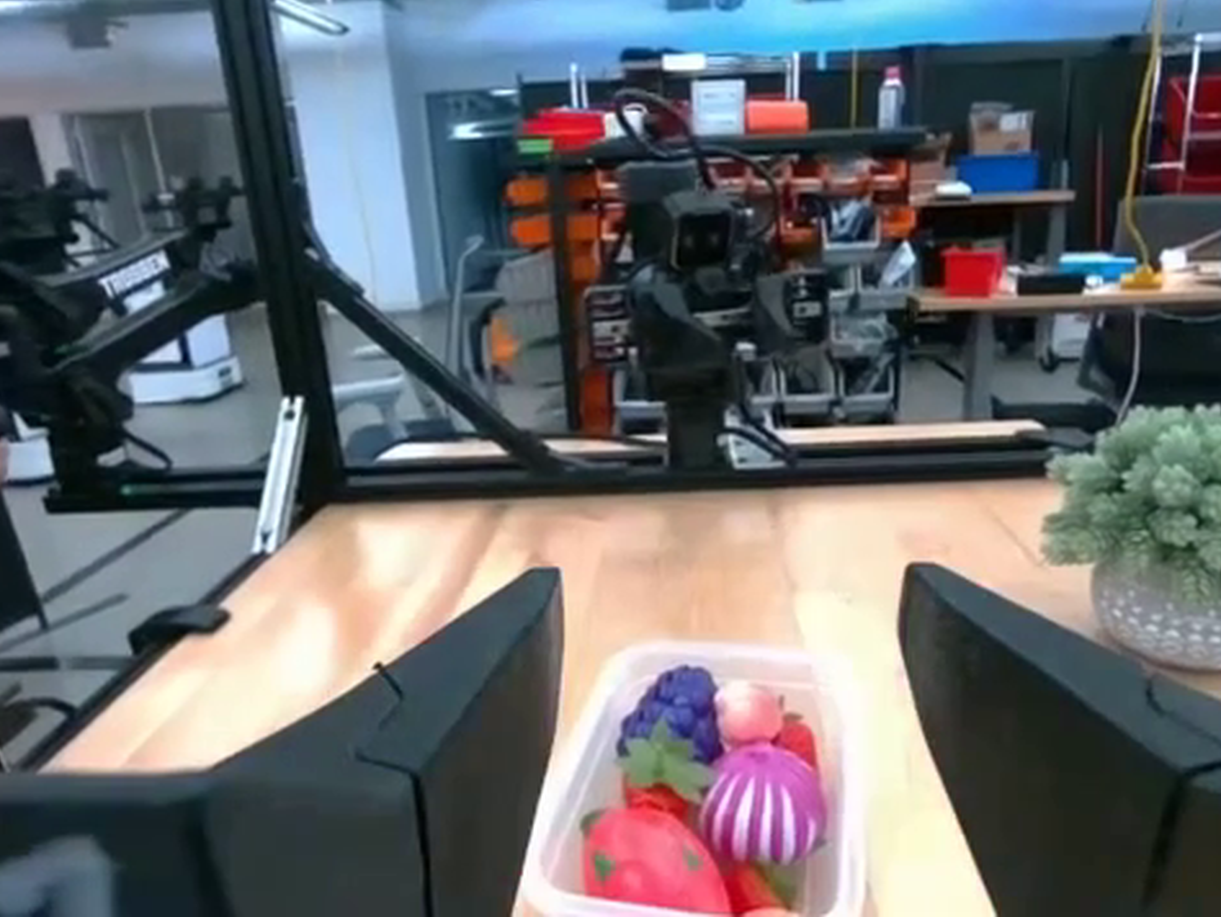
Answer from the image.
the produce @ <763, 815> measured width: 50 millimetres
